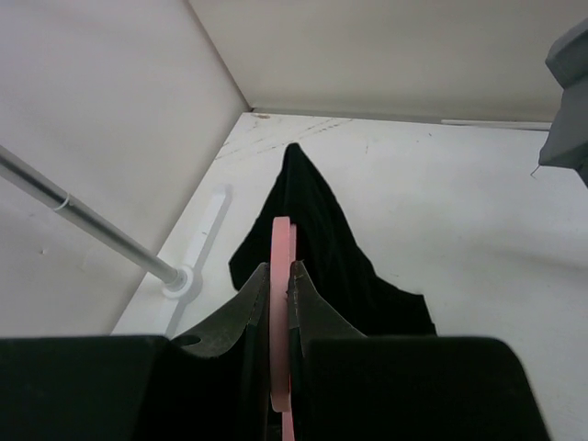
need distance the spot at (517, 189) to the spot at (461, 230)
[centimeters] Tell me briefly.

About 9.7cm apart.

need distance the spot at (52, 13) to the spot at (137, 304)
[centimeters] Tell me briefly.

About 42.0cm apart.

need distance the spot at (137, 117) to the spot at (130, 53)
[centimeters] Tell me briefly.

About 9.1cm apart.

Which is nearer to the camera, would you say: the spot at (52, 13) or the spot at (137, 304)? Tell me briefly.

The spot at (52, 13), by the look of it.

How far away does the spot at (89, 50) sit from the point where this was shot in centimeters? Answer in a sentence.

Its depth is about 48.3cm.

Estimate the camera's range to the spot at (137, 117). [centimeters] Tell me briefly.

Estimated at 56.5cm.

